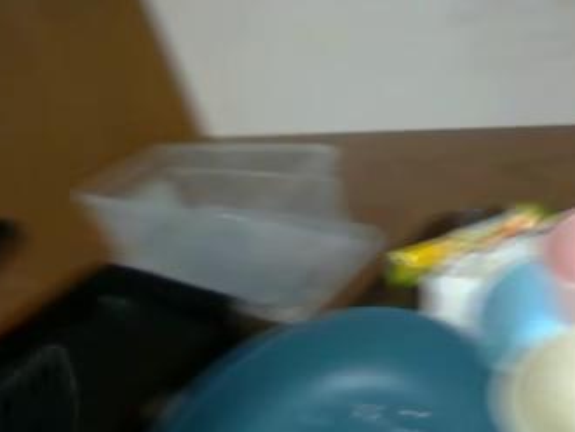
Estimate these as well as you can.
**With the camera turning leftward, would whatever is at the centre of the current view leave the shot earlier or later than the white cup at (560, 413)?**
Later.

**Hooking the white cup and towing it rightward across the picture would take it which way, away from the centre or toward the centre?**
Away from the centre.

